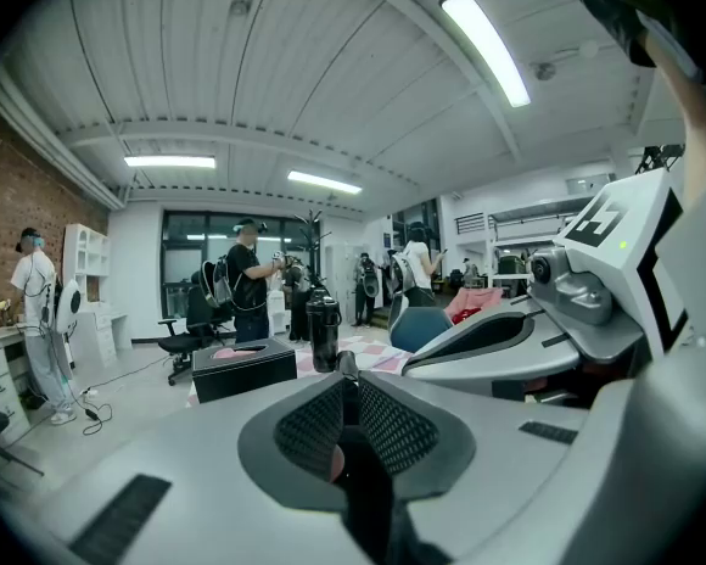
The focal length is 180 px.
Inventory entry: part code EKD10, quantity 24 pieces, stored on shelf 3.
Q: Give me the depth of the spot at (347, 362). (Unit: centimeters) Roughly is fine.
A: 44 centimeters
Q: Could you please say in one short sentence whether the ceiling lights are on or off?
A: The ceiling lights are on.
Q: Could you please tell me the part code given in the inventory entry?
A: Part code EKD10
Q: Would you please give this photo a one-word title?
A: Workspace
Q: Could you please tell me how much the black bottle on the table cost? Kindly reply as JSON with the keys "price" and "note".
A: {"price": null, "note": "The price can't be told from the photo."}
